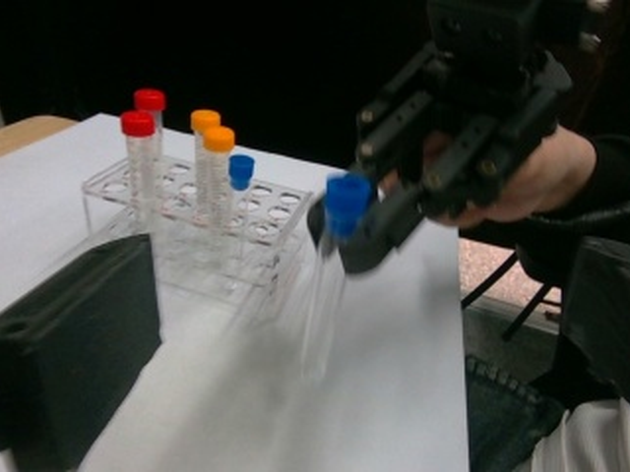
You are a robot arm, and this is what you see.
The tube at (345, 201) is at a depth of 0.157 metres.
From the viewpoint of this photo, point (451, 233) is 0.465 metres away.
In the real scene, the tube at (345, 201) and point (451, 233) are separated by 0.338 metres, point to point.
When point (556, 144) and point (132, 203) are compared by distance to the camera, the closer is point (556, 144).
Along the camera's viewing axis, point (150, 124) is 0.282 metres out.
